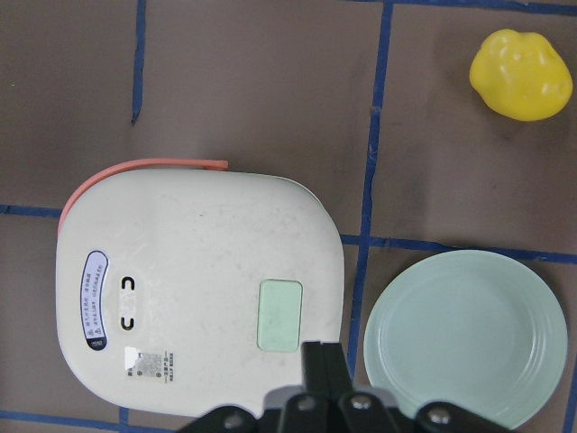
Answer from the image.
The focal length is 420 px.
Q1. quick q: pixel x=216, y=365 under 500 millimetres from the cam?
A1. yes

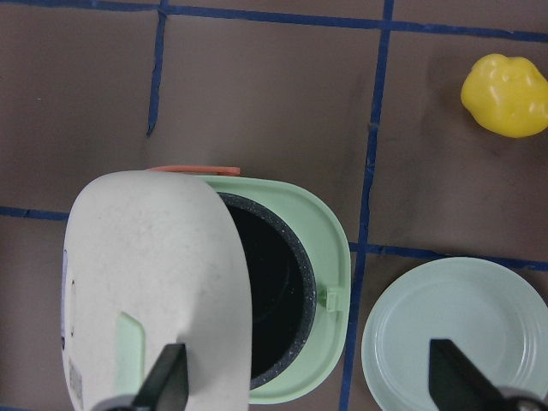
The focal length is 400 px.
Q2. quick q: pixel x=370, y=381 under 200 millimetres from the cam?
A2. no

